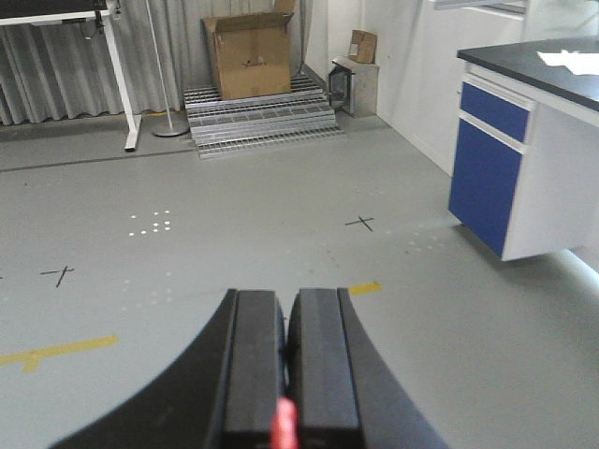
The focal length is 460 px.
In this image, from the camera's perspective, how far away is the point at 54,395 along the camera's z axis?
135.1 centimetres

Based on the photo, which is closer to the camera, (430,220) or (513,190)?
(513,190)

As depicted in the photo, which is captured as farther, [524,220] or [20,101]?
[20,101]

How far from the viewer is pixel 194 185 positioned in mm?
2480

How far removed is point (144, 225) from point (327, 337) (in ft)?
7.058

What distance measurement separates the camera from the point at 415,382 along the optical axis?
1328 mm

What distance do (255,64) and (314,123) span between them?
54.3 centimetres

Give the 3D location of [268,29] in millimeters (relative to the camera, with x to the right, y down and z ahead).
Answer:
(-129, -1101, 2926)

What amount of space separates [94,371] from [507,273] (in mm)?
1460

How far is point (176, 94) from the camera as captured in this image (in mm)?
3463

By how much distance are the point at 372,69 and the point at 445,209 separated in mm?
1394

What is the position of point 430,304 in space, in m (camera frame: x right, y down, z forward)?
(0.493, 0.350, 1.604)

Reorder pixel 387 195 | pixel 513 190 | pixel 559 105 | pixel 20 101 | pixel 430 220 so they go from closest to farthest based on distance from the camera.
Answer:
pixel 559 105
pixel 513 190
pixel 430 220
pixel 387 195
pixel 20 101

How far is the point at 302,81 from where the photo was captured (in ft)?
11.097

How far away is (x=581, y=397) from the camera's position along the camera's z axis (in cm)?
125.9

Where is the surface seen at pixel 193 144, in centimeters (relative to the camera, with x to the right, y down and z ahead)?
(-61.5, -38.1, 297.8)

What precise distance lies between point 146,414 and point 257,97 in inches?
122.90

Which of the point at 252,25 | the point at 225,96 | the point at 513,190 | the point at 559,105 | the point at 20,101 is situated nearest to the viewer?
the point at 559,105

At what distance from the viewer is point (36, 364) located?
145.6cm

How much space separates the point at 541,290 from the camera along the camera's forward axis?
64.47 inches

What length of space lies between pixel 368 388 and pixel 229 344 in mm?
30

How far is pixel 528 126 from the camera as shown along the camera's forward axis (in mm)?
1422

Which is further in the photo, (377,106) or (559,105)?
(377,106)
